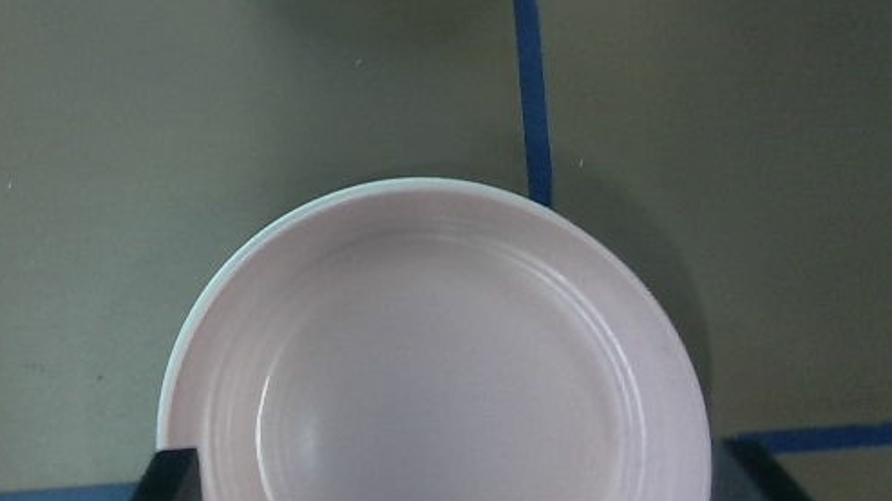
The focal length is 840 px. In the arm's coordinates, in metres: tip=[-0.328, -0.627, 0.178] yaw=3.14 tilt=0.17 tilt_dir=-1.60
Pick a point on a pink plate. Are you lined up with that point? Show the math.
Pink plate: pixel (427, 393)
Going straight down, the gripper lands at: (421, 330)
Gap right in the picture ~ 0.003 m
Gap up in the picture ~ -0.025 m
Picture right, in the arm's axes = (cos(yaw), sin(yaw)) = (cos(3.14), sin(3.14)) = (-1.000, 0.002)
Picture up, in the arm's axes = (-sin(yaw), cos(yaw)) = (-0.002, -1.000)
Move = gap right * picture right + gap up * picture up = 0.003 * (-1.000, 0.002) + (-0.025) * (-0.002, -1.000) = (-0.003, 0.025) m
Target = tip + move = (-0.328, -0.627) + (-0.003, 0.025) = (-0.331, -0.602) m
Length of the move = sqrt((-0.003)**2 + 0.025**2) = 0.025 m
Lined up (within 0.02 m)? 0.025 >= 0.02, so no
